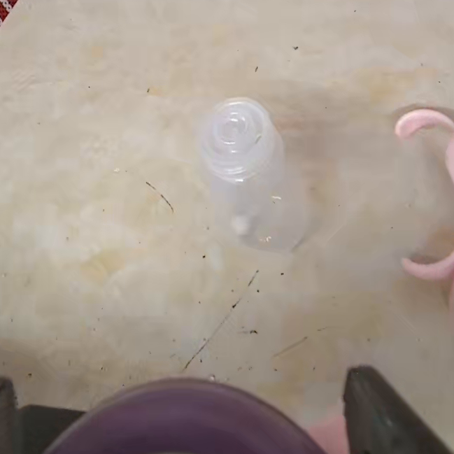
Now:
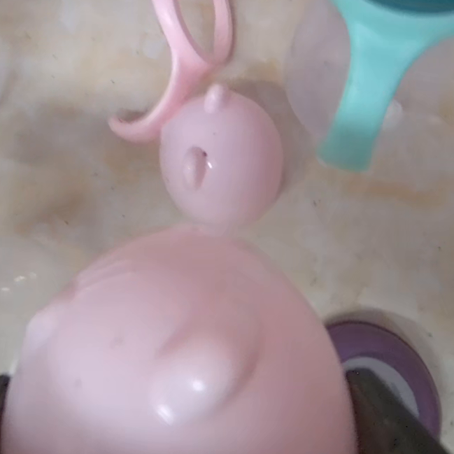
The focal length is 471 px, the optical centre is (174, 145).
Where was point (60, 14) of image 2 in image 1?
[339, 172]
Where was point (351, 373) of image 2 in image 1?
on the gripper
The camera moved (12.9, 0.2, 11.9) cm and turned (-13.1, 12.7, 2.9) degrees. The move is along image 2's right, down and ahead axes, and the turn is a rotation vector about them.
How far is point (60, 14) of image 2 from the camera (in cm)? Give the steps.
Same point in image 1: (339, 172)
Lens distortion: small, but non-square pixels can throw off triangulation
Estimated depth ~ 32.5 cm
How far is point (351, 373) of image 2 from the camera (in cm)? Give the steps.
Same point in image 1: it moves with the camera, so can't triangulate
Estimated depth ~ 9.5 cm
